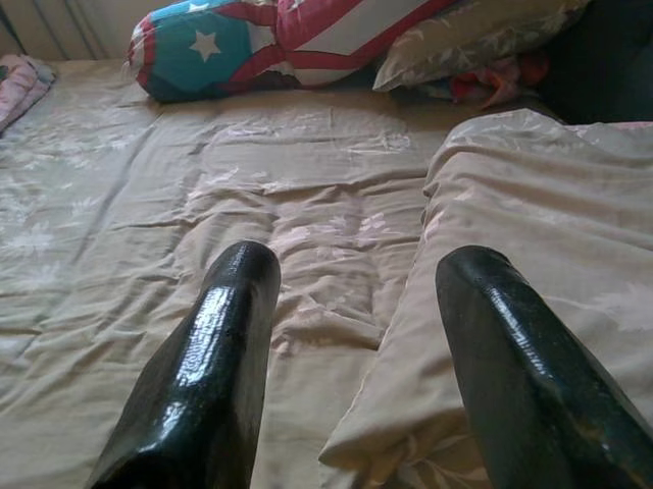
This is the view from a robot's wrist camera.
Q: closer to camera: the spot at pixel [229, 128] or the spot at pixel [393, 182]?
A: the spot at pixel [393, 182]
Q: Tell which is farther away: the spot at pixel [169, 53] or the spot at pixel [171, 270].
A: the spot at pixel [169, 53]
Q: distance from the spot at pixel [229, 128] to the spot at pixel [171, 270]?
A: 43.0 cm
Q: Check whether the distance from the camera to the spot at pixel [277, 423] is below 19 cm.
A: no
